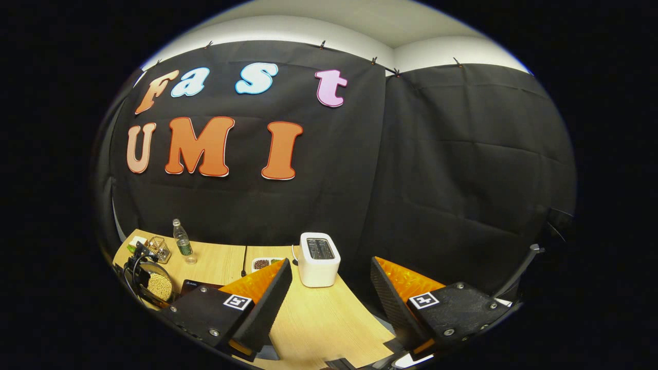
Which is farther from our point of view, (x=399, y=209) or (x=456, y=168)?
(x=399, y=209)

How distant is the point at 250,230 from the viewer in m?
0.724

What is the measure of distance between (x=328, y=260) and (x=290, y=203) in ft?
1.244

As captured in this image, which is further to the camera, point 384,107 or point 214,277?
point 384,107

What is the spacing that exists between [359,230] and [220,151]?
87.0 cm

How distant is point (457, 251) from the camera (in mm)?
461

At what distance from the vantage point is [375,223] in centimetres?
86.2

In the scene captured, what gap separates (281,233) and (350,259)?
0.505 meters

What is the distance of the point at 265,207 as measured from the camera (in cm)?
71.7

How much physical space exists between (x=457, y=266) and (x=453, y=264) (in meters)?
0.025

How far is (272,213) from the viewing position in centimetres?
73.6

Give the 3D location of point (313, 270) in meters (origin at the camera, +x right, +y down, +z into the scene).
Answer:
(-0.051, 0.292, 0.459)

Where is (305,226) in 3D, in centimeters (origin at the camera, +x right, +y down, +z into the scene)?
(-12.5, 21.7, 81.5)

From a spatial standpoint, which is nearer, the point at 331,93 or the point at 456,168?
the point at 456,168

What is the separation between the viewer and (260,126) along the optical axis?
0.609 metres

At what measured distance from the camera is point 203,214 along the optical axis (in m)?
0.608

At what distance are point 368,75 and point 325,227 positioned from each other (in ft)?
3.528

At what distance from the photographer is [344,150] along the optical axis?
0.793 meters

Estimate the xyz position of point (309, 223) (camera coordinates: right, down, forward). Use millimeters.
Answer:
(-104, 202, 818)

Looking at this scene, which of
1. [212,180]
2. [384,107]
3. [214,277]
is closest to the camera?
[214,277]

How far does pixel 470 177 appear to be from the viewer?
44.9 centimetres

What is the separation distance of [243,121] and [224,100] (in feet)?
0.531

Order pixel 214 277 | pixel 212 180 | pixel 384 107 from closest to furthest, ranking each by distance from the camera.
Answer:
pixel 214 277, pixel 212 180, pixel 384 107
